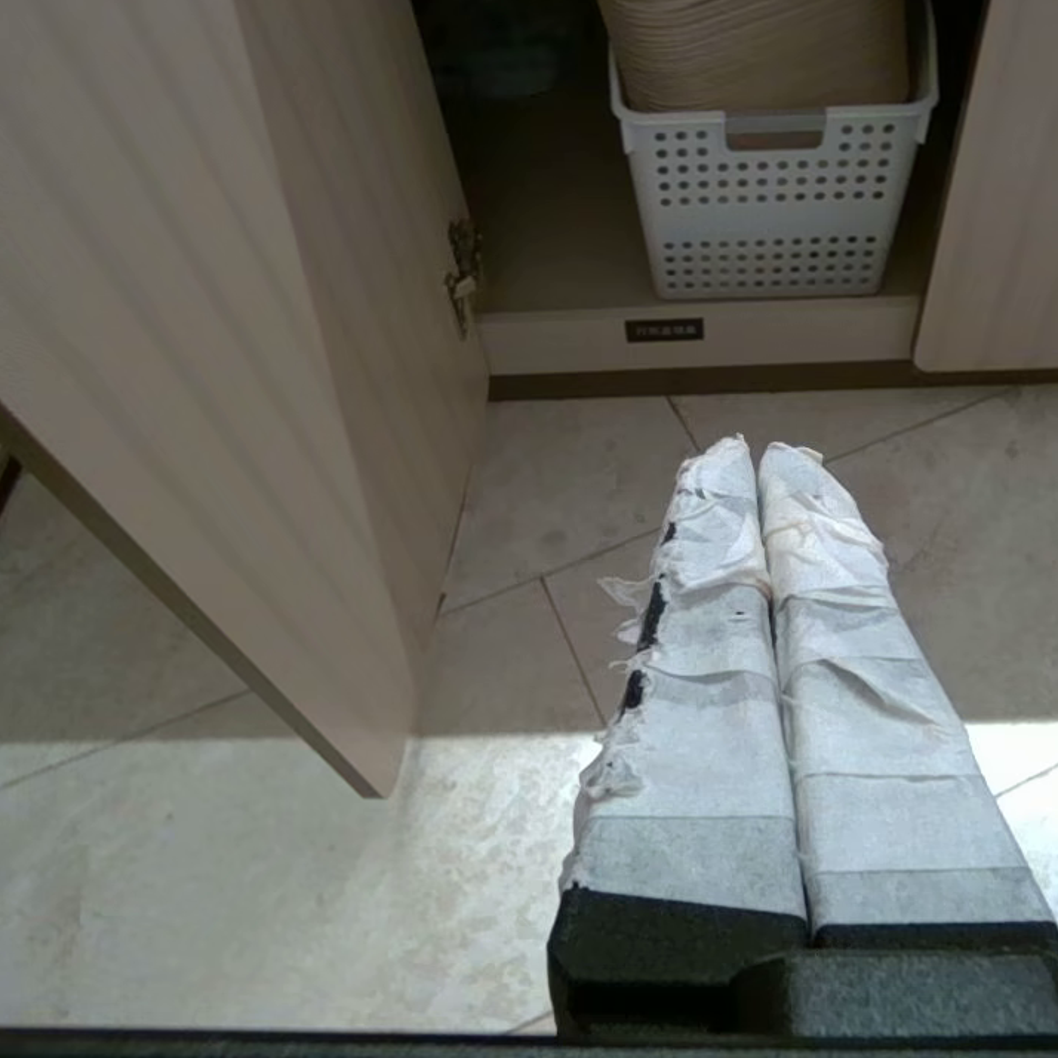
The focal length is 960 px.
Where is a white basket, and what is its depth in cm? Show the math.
Location: (768, 223)
Edge pixels: (635, 192), (919, 144)
Size in the image = sqrt((919 - 635)^2 + (192 - 144)^2) = 288 px
Actual size: about 23.9 cm
Depth = focal length * actual size / size in the image = 960 * 23.9 / 288 = 79.7 cm
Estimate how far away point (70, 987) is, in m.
0.686
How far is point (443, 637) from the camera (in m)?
0.837
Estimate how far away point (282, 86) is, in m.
0.524
